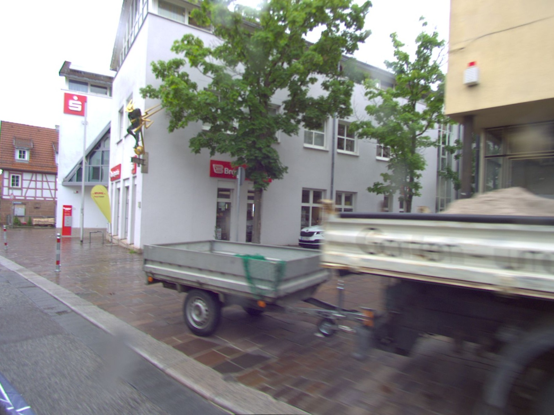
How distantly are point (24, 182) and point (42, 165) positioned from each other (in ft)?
7.70

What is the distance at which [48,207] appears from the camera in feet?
116

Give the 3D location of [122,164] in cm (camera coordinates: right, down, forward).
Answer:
(-701, -188, 1547)

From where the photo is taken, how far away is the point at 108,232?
18.2 metres

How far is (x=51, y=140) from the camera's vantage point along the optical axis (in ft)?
124

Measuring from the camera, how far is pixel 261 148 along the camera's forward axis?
1092cm

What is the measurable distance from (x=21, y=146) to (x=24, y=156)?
1.03m

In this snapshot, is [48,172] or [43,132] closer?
[48,172]

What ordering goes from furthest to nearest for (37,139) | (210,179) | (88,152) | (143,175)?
(37,139), (88,152), (210,179), (143,175)

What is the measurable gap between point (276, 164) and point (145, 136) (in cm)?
471

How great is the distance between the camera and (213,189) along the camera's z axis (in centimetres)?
1355

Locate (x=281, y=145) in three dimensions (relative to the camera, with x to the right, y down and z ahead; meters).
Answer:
(0.19, -2.69, 15.40)

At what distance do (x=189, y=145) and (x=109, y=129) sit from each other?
361 inches

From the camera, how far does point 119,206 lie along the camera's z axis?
17.2 m

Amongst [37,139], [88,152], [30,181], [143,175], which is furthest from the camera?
[37,139]

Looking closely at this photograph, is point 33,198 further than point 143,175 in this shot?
Yes

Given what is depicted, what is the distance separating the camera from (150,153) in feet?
40.0

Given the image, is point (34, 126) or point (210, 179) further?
point (34, 126)

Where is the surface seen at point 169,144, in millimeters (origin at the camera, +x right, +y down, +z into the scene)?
(-3939, -2255, 12590)

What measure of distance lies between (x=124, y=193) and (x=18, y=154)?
27162 millimetres

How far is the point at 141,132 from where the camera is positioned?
12.3m

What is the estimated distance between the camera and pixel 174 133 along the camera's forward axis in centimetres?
1268

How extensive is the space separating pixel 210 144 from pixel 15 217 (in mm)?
29562
